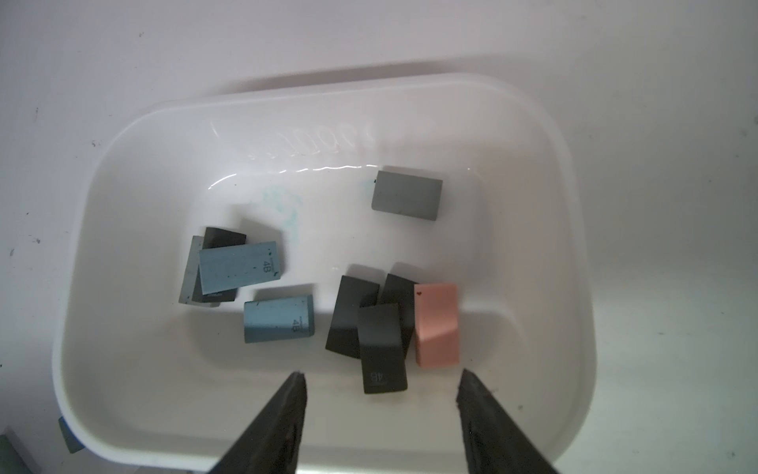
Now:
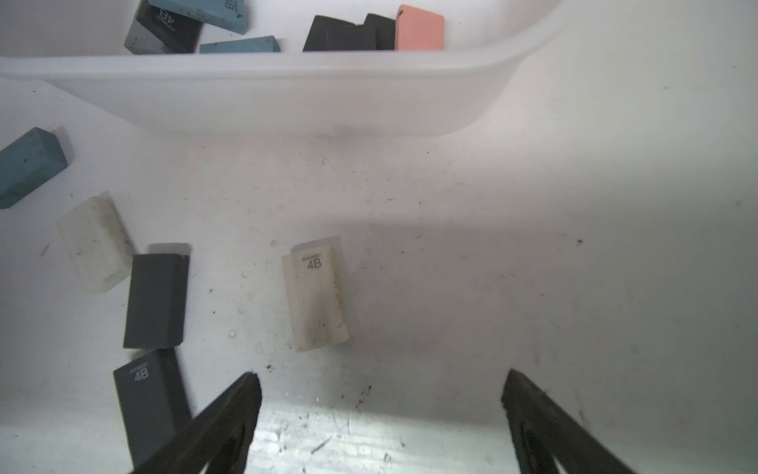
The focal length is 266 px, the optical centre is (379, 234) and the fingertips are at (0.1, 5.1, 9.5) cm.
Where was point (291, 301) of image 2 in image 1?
out of view
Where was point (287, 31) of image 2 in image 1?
[318, 270]
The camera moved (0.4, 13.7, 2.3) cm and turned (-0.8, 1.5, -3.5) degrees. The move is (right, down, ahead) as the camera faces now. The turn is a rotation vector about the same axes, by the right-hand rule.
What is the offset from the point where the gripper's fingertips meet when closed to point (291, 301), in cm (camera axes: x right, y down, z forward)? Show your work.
Same point in image 1: out of view, so can't triangulate
Depth by eye ~ 13.0 cm
Right of the camera ~ -4.3 cm
Down from the camera ~ 3.0 cm
From the fingertips = (right, down, depth) - fingertips = (-4.3, 3.0, 13.0) - (0.1, 5.1, 9.5) = (-4.4, -2.1, 3.5) cm
Is that point where the fingertips would close? no
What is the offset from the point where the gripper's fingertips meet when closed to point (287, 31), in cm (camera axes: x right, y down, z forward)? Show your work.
Same point in image 1: (318, 270)
Lens distortion: small
Without the rotation = (318, 270) rotated by (0.8, -1.5, 3.5) degrees = (309, 262)
Parallax in y = 262 - 31 = 231 px
Pixels from centre = 262 - 234 = 28 px
Depth = (focal length * move down - pixels from centre * move ahead) / parallax = (266 * 13.7 - 28 * 2.3) / 231 = (3644.2 - 64.4) / 231 = 3579.8 / 231 = 15.5 cm
Right of the camera ~ -5.4 cm
Down from the camera ~ -11.1 cm
From the fingertips = (right, down, depth) - fingertips = (-5.4, -11.1, 15.5) - (0.1, 5.1, 9.5) = (-5.5, -16.2, 6.0) cm
Is that point where the fingertips would close? no
